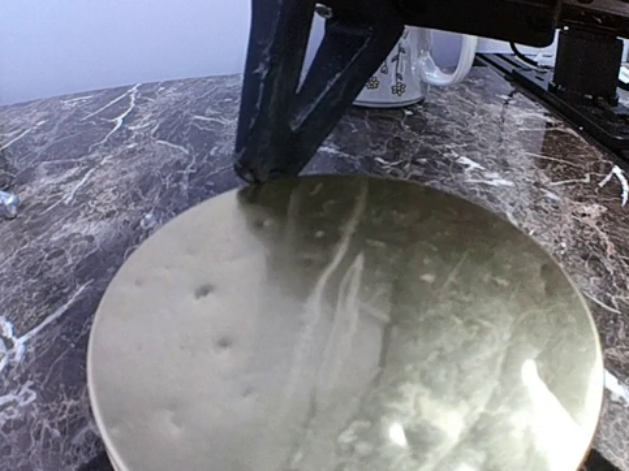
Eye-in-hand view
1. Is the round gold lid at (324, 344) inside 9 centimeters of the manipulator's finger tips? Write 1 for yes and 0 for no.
1
